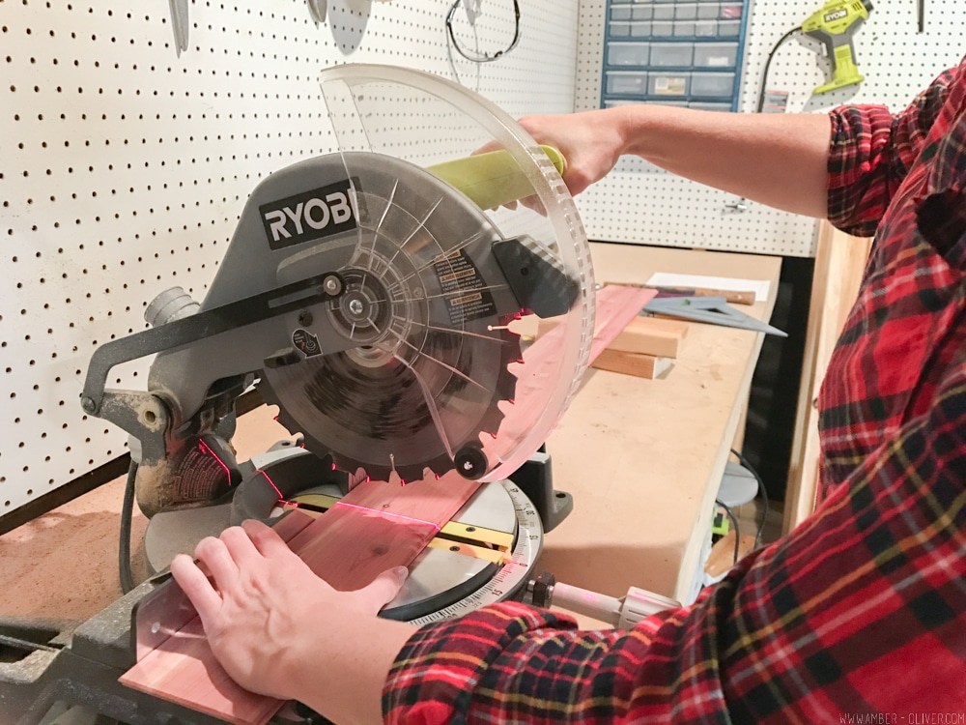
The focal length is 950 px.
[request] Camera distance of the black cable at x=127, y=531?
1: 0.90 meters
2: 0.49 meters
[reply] 1
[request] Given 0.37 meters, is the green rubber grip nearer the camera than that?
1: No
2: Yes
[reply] 1
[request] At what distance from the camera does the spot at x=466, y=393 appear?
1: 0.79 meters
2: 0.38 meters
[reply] 1
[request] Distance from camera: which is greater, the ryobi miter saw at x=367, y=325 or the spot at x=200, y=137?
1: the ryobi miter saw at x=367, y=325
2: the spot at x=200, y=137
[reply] 2
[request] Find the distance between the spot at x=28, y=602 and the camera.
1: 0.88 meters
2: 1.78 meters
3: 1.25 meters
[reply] 1
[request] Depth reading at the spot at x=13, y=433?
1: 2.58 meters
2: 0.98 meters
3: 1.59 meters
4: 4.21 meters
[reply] 2
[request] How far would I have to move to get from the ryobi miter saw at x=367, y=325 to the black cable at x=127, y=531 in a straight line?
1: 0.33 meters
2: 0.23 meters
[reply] 1
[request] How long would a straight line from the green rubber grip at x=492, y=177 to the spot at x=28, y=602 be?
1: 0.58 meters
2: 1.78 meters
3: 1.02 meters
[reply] 1
